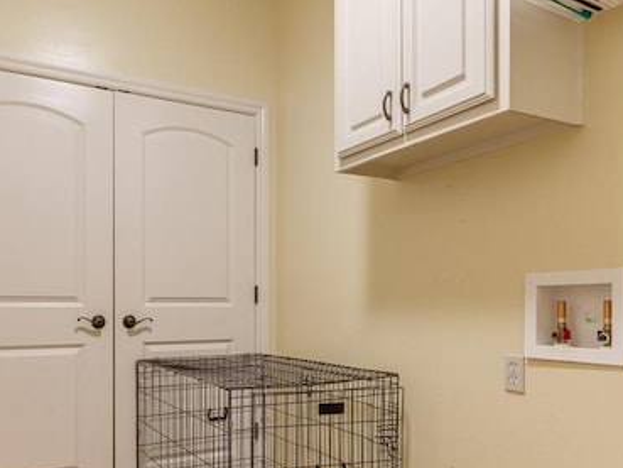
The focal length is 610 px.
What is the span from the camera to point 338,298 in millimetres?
2819

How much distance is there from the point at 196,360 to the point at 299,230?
33.1 inches

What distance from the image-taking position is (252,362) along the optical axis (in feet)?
9.77

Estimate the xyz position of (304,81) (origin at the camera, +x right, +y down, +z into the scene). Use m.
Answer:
(-0.04, -0.76, 3.19)

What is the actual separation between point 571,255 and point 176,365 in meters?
1.65

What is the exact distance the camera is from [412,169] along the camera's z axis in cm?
235

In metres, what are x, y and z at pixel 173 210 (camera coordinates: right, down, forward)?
(-0.70, -0.12, 3.06)

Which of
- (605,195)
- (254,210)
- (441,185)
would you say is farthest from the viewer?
(254,210)

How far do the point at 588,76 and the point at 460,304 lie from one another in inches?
31.7

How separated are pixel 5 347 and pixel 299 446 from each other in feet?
4.74

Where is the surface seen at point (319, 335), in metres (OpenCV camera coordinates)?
(0.04, 0.49, 2.93)

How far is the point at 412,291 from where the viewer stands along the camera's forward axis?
238cm

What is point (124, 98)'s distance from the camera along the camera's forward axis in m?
2.98

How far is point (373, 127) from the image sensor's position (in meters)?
2.11

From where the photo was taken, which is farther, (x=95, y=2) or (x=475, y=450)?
(x=95, y=2)

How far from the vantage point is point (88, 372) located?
108 inches

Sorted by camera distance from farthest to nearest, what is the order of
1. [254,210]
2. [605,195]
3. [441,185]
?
[254,210]
[441,185]
[605,195]

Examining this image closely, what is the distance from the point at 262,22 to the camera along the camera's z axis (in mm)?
3448

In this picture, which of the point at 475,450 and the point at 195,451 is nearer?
the point at 475,450

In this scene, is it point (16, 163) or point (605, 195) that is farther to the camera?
point (16, 163)

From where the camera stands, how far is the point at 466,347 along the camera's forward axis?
2.12 meters

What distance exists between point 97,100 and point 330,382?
175 cm

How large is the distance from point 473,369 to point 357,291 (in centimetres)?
74
